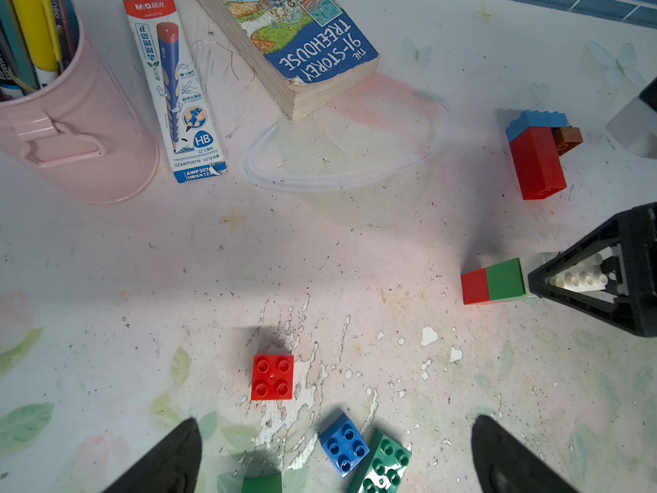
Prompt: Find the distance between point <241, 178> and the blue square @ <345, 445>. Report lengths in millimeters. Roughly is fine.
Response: ~255 mm.

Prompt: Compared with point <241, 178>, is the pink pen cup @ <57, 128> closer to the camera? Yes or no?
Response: Yes.

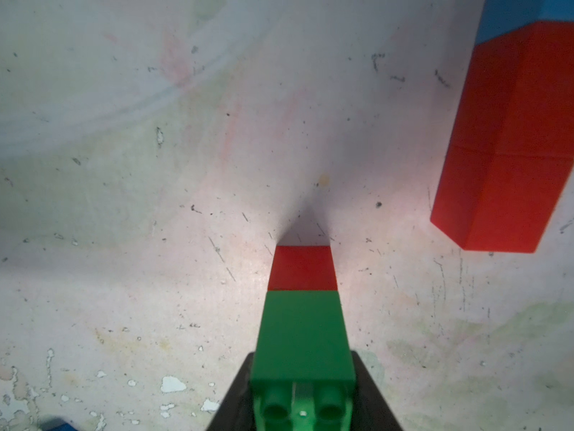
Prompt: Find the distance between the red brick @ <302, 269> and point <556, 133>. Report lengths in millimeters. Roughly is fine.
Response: ~113 mm.

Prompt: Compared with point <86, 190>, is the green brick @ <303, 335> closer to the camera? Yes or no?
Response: Yes.

